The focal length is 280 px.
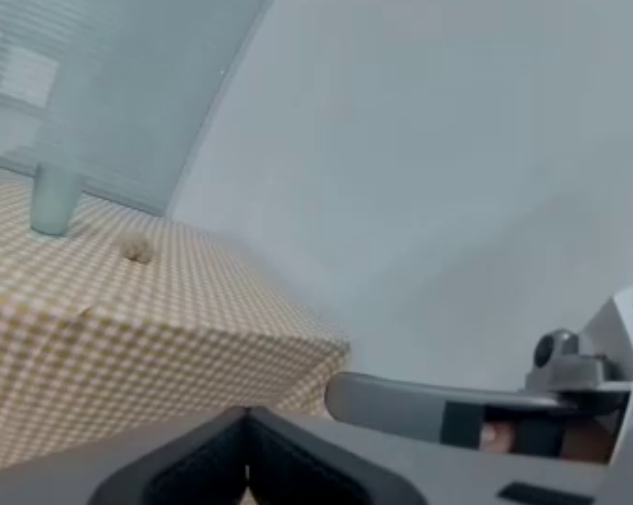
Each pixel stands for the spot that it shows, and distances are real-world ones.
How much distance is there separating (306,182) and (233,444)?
69.3cm

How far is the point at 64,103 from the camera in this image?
49.9 cm

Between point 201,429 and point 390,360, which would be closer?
point 201,429

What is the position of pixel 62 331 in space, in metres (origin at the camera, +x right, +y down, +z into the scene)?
(-0.246, 0.079, 0.198)

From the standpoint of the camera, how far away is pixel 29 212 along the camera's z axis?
31.0cm

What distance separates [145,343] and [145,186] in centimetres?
64.4

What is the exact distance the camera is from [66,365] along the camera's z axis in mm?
212

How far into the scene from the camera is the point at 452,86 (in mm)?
531

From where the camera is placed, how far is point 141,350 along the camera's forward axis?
27.3 centimetres

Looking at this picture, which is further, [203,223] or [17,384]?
[203,223]

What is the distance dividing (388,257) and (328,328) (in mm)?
190

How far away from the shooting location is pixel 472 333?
18.67 inches

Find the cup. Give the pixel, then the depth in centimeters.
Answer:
(58, 197), 28.6 centimeters

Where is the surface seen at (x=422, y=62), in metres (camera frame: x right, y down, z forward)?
(0.246, -0.405, 0.566)

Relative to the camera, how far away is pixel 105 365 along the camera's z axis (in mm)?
246

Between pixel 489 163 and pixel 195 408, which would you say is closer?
pixel 195 408

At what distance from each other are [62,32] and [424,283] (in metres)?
1.021

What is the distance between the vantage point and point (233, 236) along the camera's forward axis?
2.998 ft
